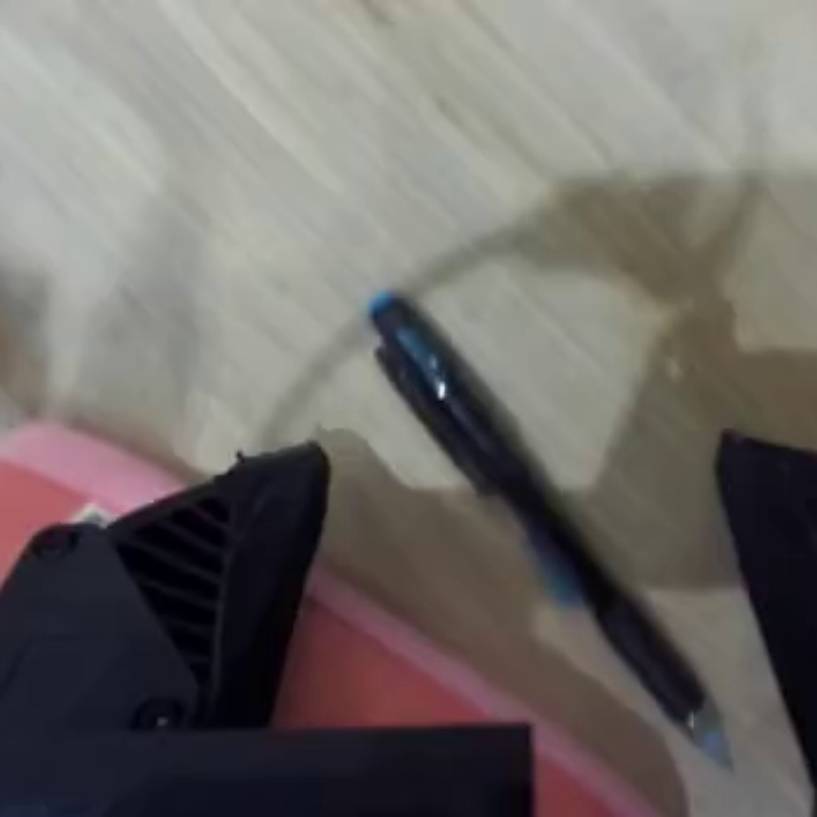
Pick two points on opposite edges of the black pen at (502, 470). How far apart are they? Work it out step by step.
True size ≈ 14.8 cm
Opposite edges: (372, 300), (727, 764)
Size in the image = sqrt((727 - 372)^2 + (764 - 300)^2) = 584 px
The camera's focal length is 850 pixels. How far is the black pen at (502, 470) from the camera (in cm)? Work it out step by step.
Distance = focal length * true size / size in the image = 850 * 14.8 / 584 = 21.5 cm
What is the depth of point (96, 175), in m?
0.222
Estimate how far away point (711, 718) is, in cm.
21.5
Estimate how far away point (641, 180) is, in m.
0.199
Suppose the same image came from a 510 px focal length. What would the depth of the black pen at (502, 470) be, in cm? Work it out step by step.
Distance = focal length * true size / size in the image = 510 * 14.8 / 584 = 12.9 cm
